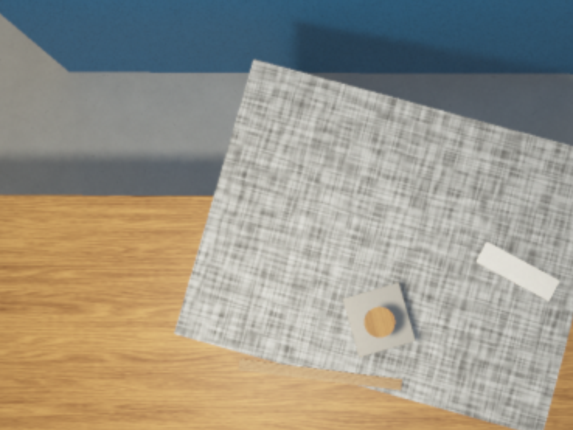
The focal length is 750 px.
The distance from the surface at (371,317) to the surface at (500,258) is 7.3in.
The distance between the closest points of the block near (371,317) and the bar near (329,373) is 0.8in.
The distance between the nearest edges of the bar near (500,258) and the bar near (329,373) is 6.6in.
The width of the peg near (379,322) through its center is 1.4in.
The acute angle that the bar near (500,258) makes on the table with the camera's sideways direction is 29 deg.
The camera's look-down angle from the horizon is 80 deg.
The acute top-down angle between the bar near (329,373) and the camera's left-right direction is 8 deg.
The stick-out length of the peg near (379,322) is 1.8in.
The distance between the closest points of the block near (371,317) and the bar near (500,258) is 3.9in.
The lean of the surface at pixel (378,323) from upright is 90 deg.
